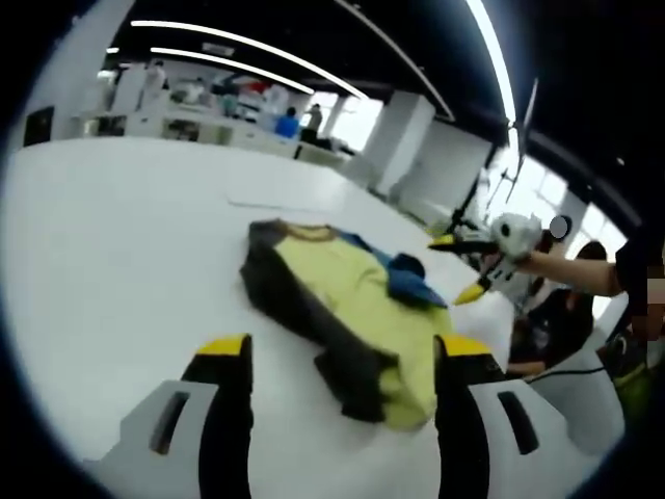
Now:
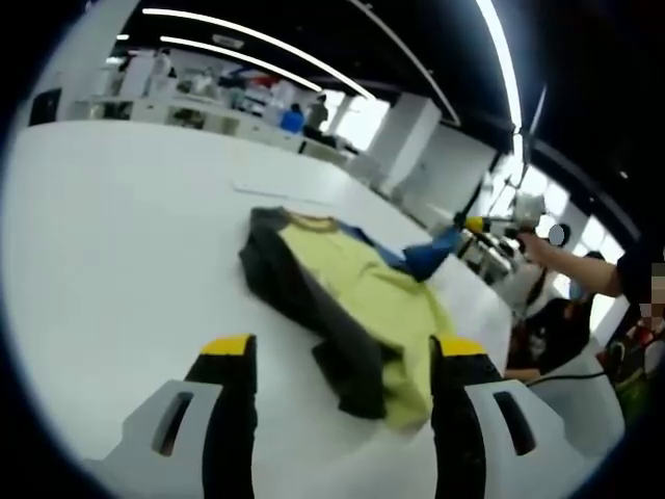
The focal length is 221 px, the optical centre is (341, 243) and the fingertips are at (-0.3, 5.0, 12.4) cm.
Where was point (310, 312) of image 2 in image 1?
[309, 323]
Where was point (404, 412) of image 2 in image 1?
[403, 415]
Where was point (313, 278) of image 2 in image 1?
[311, 289]
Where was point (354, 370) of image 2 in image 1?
[353, 378]
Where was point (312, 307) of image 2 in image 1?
[311, 318]
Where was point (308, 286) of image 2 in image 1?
[306, 297]
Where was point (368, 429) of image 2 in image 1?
[369, 433]
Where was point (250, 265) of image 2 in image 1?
[251, 280]
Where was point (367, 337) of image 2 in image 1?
[364, 346]
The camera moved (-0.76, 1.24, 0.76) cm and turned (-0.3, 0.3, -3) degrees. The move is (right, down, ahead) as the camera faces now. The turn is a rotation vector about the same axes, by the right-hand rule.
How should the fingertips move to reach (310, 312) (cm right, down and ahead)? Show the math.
In image 1: (309, 323)
Lens distortion: small
With the camera's turn undone = (309, 323) rotated by (0.3, -0.3, 3) degrees = (304, 320)
Shift in y = 320 - 312 = 8 px, too small to triangulate
Depth ≈ 21.2 cm
Right of the camera ≈ -3.1 cm
Down from the camera ≈ 6.8 cm
From the fingertips = (right, down, depth) - fingertips = (-3.1, 6.8, 21.2) - (-0.3, 5.0, 12.4) = (-2.8, 1.8, 8.8) cm
If I closed now, would that point be between the fingertips? no
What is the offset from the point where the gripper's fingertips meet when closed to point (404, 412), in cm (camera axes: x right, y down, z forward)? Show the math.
In image 1: (403, 415)
Lens distortion: too large to triangulate
Depth ≈ 15.3 cm
Right of the camera ≈ 5.8 cm
Down from the camera ≈ 15.5 cm
From the fingertips = (right, down, depth) - fingertips = (5.8, 15.5, 15.3) - (-0.3, 5.0, 12.4) = (6.1, 10.5, 2.9) cm
If I closed now, would that point be between the fingertips? no
